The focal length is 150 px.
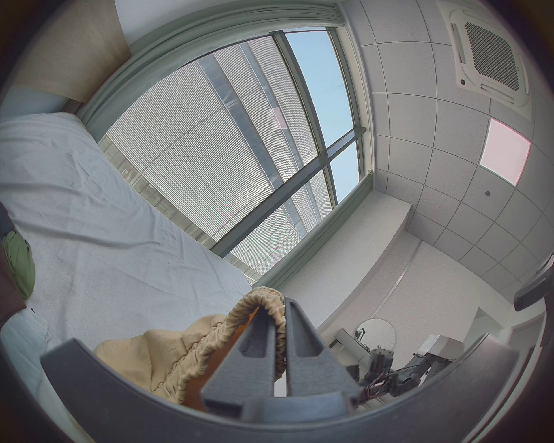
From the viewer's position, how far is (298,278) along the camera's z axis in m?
2.089

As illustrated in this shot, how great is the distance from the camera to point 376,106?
1.435 metres

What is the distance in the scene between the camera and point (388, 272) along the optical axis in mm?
2252

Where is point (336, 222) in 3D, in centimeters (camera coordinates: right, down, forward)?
(91.5, 1.5, 219.7)

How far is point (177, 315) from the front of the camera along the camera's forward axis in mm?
410

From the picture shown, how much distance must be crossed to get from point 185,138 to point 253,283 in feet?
5.834

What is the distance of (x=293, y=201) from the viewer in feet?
5.654

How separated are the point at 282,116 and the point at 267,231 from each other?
3.958ft

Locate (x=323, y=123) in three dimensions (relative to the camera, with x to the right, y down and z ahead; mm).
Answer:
(569, -1200, 1572)

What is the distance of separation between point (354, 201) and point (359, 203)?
268 millimetres

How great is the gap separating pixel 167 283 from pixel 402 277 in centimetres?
322.0

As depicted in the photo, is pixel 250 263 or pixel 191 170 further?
pixel 250 263

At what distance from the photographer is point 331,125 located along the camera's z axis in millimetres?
1666

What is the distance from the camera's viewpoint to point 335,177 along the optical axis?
6.707 feet

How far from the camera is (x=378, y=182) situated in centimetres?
238.1

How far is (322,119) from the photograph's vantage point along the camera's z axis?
1.535 meters

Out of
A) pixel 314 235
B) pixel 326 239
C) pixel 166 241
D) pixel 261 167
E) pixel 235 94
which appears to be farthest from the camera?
pixel 326 239

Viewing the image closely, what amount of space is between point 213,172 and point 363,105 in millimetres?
2181

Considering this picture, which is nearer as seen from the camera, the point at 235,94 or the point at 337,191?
the point at 235,94

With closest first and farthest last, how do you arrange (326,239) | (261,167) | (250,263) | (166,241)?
(166,241)
(261,167)
(250,263)
(326,239)

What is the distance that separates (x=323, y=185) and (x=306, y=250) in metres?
0.925

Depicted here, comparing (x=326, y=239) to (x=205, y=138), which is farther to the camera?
(x=326, y=239)

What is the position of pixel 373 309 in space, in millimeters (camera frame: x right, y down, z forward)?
(1623, 1478, 2011)
